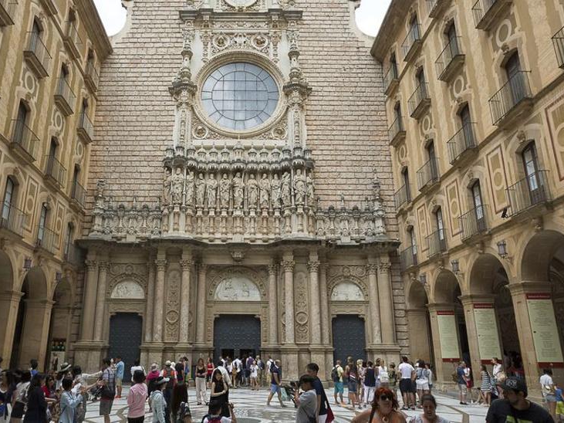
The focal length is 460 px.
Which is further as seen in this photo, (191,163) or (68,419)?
(191,163)

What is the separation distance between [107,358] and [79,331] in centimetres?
191

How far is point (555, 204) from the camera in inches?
491

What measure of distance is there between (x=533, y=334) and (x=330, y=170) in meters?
12.6

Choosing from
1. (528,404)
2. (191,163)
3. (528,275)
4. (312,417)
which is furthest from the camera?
(191,163)

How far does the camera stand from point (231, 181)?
22.7 metres

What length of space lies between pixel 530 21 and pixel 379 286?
40.2 feet

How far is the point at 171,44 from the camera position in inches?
998

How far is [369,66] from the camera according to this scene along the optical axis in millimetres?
25957

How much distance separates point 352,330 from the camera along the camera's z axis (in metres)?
21.7

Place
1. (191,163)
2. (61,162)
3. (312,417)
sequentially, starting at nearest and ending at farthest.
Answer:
(312,417) → (61,162) → (191,163)

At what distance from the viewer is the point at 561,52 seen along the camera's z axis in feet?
40.2

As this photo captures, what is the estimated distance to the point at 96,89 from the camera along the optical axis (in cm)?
2341

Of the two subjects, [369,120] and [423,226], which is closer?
[423,226]

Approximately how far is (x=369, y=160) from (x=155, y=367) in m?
17.6

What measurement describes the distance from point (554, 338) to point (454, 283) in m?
5.80

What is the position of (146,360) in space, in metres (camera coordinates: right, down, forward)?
(-5.84, 6.38, 19.24)

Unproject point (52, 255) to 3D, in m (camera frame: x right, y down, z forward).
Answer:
(-9.16, 1.76, 17.50)

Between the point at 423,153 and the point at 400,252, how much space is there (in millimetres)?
4931

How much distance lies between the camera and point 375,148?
2437 centimetres

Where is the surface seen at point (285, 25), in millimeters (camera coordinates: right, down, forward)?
(85, -10509, 26340)

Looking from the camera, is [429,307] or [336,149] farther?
[336,149]

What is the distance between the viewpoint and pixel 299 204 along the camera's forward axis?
22.1 metres
